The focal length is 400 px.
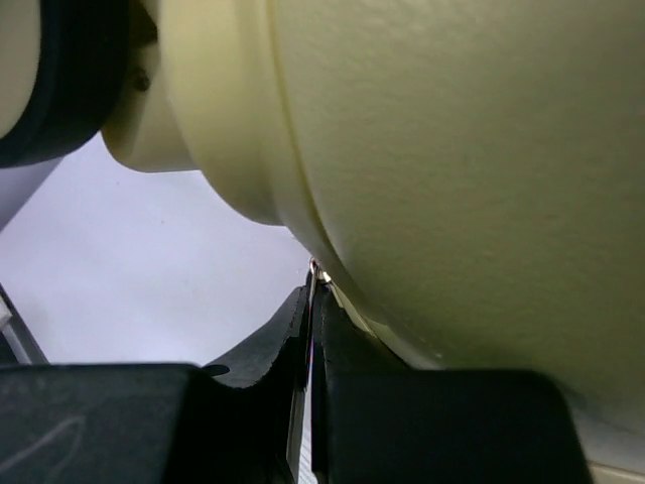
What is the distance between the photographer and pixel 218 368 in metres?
0.076

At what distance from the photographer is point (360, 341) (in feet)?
0.305

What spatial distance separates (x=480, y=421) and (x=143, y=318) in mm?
357

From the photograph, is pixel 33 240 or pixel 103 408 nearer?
pixel 103 408

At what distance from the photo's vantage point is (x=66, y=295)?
407 millimetres

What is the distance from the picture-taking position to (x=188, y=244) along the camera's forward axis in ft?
1.185

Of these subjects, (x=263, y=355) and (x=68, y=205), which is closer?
(x=263, y=355)

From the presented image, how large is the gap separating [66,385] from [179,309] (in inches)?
12.36

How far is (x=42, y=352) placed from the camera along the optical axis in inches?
14.88

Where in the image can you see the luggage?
(454, 151)

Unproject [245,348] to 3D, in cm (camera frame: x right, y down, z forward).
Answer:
(-1.8, 2.3, 9.0)

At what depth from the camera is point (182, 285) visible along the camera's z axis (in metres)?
0.339

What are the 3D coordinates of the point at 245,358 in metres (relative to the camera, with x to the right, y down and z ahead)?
(-0.017, 0.023, 0.083)

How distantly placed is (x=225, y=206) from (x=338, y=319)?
0.279 meters

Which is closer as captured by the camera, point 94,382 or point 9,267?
point 94,382

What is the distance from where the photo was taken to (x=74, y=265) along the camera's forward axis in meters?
0.426

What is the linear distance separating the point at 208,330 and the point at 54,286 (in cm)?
23.5

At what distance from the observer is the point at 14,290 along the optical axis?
1.476 ft
